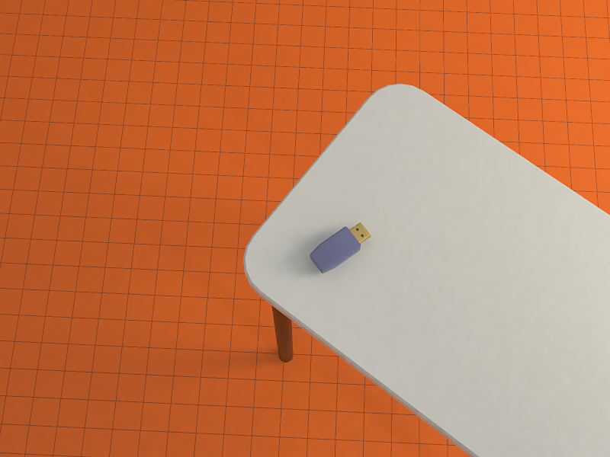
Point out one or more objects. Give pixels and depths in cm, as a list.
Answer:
- plug (338, 247): 37.4 cm

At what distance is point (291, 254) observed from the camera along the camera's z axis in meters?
0.381

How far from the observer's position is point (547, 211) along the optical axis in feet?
1.273

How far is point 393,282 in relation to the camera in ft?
1.235

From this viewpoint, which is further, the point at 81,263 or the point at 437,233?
the point at 81,263

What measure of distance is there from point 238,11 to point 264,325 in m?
0.254

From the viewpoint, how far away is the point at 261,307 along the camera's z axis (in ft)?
1.925

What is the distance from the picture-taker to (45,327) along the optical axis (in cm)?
58.1

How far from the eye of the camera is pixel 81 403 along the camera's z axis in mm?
565

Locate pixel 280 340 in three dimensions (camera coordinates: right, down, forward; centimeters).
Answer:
(-1.4, 6.8, 50.4)

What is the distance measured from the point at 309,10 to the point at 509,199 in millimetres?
331

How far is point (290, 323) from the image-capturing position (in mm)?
471

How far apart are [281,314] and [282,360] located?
14.0 cm

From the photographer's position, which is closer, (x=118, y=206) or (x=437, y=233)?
(x=437, y=233)

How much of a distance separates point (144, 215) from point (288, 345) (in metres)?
0.160

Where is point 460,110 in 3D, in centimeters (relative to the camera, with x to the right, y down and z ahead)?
(11.8, -8.9, 63.7)

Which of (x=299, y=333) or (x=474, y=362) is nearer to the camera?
(x=474, y=362)

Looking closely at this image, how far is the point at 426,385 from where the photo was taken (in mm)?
362
